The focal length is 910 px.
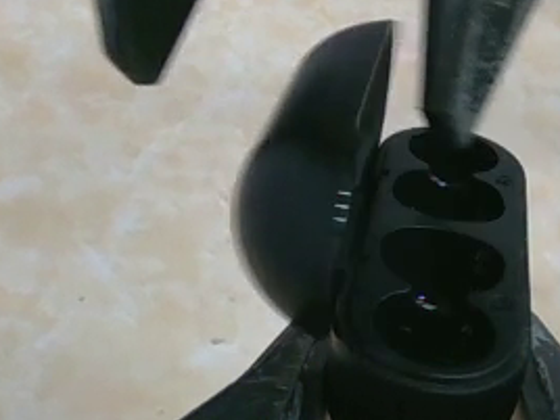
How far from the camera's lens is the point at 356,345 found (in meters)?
0.103

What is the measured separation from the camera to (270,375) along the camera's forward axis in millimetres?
110

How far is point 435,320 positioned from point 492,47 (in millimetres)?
40

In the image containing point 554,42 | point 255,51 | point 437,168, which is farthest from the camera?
point 554,42

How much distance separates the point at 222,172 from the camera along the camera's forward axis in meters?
0.503

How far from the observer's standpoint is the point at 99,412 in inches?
15.53

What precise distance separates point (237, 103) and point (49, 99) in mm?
104

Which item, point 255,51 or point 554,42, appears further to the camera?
point 554,42

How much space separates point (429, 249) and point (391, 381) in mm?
21

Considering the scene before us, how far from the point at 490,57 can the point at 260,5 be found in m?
0.508

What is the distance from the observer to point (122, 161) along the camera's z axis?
49.7cm

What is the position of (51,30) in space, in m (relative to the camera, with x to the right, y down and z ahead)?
(-0.133, -0.107, 0.564)

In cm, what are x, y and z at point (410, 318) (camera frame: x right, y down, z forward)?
(1.6, 1.3, 10.6)

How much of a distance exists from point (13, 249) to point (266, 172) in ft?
1.198

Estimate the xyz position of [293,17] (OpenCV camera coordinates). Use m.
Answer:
(0.011, -0.129, 0.611)

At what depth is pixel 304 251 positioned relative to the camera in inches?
3.94

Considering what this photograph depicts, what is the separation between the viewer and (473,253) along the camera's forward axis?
11.3 centimetres

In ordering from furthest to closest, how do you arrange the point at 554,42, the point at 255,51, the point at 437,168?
the point at 554,42 → the point at 255,51 → the point at 437,168

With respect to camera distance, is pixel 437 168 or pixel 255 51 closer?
pixel 437 168

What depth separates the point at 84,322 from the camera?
424mm

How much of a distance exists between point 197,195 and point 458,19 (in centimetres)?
37.9

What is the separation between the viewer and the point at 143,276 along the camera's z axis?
0.447m
